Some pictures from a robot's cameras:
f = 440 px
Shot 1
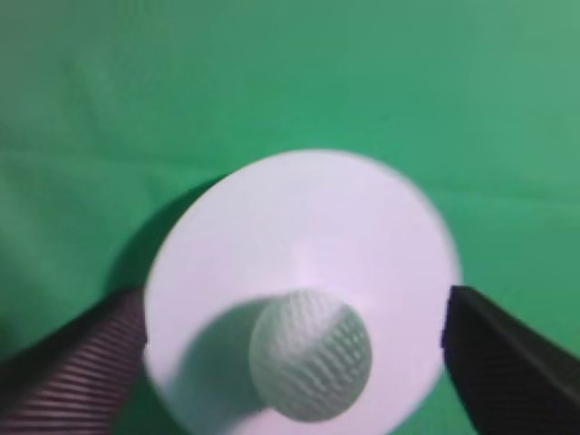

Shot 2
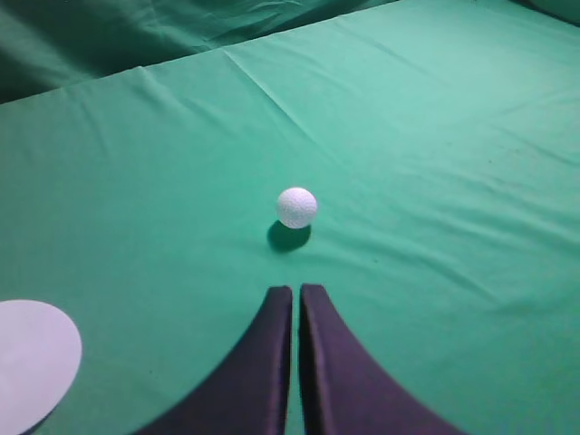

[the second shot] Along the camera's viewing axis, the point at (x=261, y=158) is 52.5 cm out.
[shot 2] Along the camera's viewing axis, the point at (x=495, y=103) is 60.4 cm out.
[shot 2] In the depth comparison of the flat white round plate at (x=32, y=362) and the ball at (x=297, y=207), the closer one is the flat white round plate.
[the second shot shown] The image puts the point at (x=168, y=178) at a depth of 50.0 cm.
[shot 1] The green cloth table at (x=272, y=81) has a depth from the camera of 18.2 cm.
